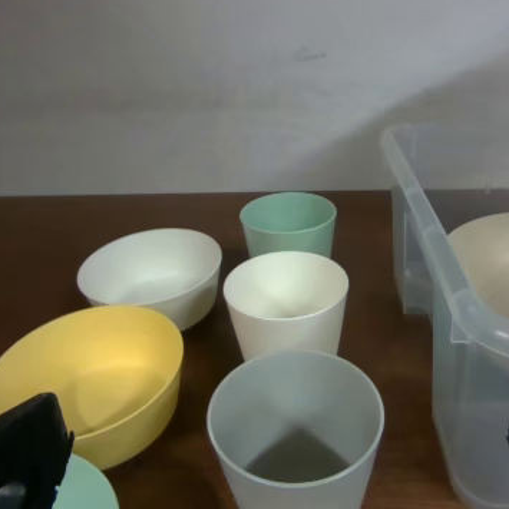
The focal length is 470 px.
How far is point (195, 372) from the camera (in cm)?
34.5
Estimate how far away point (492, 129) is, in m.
0.382
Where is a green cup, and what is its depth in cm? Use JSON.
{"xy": [287, 220], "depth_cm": 41.0}
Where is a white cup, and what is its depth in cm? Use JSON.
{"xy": [284, 288], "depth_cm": 33.1}
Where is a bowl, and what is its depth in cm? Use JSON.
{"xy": [99, 357], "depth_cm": 34.3}
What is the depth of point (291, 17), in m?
0.536
